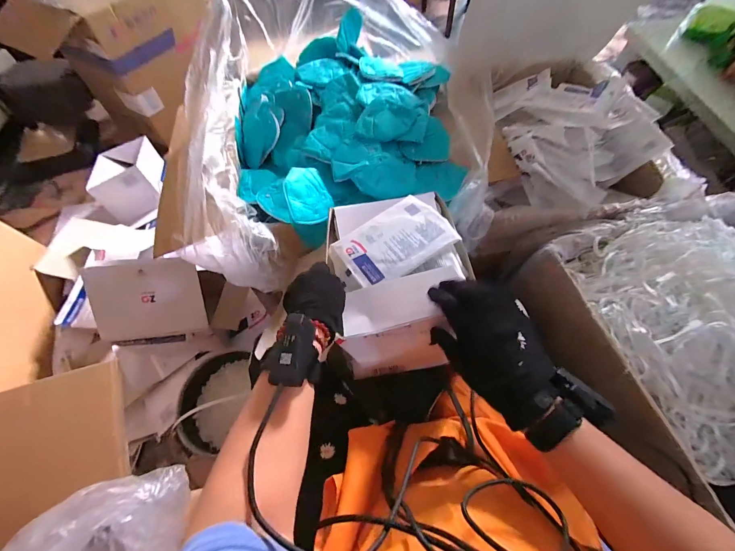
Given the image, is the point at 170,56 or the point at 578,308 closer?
the point at 578,308

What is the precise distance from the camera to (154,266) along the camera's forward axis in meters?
0.782

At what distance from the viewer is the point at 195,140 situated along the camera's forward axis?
2.212ft

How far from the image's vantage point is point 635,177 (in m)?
0.674

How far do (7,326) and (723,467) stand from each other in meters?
1.517

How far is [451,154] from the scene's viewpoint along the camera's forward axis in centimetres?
68.3

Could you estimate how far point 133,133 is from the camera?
1544mm

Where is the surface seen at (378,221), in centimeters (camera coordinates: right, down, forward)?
(1.9, -9.0, 53.6)

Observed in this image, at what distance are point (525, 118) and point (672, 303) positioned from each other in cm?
52.2

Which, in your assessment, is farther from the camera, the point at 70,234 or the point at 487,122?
the point at 70,234

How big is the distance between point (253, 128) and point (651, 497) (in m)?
0.902

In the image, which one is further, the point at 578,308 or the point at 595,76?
the point at 595,76

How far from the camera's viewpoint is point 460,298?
395mm

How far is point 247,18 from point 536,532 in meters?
1.103

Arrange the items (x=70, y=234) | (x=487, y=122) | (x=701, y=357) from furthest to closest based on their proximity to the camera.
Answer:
(x=70, y=234) > (x=487, y=122) > (x=701, y=357)

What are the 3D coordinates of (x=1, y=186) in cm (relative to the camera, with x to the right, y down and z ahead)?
(-157.7, -38.3, 137.5)

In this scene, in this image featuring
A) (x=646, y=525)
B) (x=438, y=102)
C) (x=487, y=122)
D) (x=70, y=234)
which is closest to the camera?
(x=646, y=525)

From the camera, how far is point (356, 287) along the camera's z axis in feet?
1.606

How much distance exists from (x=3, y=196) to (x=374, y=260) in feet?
5.929

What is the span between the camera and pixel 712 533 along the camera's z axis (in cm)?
27.3

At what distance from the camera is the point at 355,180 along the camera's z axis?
24.74 inches

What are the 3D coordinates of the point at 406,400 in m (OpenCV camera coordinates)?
(0.074, 0.235, 0.599)

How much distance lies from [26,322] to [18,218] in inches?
27.68
